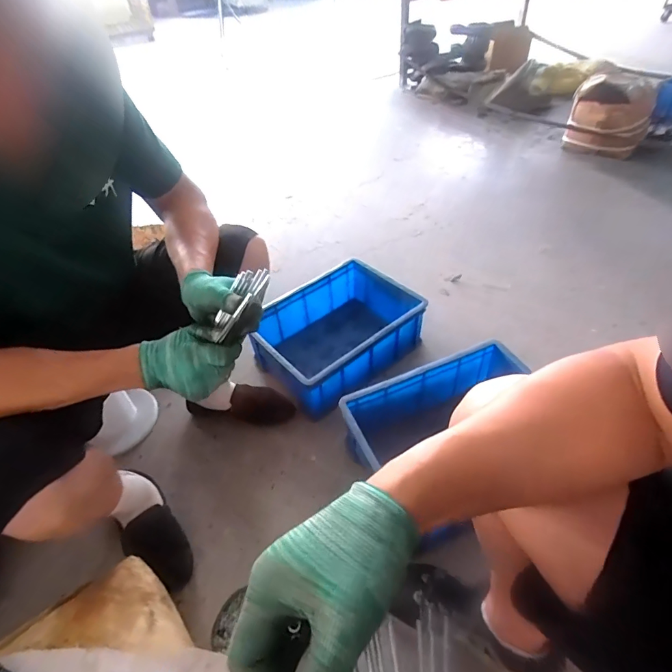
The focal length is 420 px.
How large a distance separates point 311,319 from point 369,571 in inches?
40.56

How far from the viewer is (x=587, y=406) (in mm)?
317

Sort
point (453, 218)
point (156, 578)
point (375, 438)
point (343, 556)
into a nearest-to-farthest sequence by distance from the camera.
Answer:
point (343, 556), point (156, 578), point (375, 438), point (453, 218)

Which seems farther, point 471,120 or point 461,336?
point 471,120

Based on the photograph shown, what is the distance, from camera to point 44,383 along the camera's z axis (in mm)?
512

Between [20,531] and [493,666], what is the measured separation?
2.242 feet

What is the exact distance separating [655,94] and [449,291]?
4.745 feet

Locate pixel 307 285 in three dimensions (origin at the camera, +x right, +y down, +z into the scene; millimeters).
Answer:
(-79, -142, 1164)

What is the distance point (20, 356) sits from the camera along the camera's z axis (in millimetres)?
507

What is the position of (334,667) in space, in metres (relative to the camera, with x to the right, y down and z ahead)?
(-0.001, 0.170, 0.214)

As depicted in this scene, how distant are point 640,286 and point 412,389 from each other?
81.9cm

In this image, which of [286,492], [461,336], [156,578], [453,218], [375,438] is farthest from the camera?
[453,218]

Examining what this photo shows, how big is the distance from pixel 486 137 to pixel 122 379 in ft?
7.54

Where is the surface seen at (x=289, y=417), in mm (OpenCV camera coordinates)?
(-113, 200, 1017)

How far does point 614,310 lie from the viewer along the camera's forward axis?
1.19 metres

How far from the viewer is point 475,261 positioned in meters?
1.44

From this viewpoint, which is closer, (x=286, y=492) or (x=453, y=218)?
(x=286, y=492)

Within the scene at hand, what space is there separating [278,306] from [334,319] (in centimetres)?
20.8

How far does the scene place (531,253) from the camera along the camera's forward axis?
1458 mm

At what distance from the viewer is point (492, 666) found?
0.63m

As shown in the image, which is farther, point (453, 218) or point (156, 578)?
point (453, 218)

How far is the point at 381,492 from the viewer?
26.7 centimetres

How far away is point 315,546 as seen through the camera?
0.25 metres
